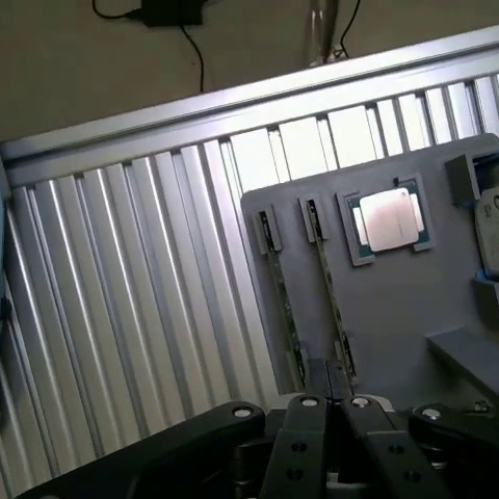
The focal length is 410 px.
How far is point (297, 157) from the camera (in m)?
0.326
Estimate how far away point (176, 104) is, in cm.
32.3
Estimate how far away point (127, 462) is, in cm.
8.1
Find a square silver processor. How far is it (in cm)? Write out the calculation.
Pixel: (390, 217)
Edge pixels: (383, 193), (395, 247)
Span in pixels = sqrt((395 - 383)**2 + (247 - 193)**2) = 55 px
Real span ~ 4.2 cm
Depth = focal length * real span / span in pixels = 410 * 4.2 / 55 = 31.3 cm
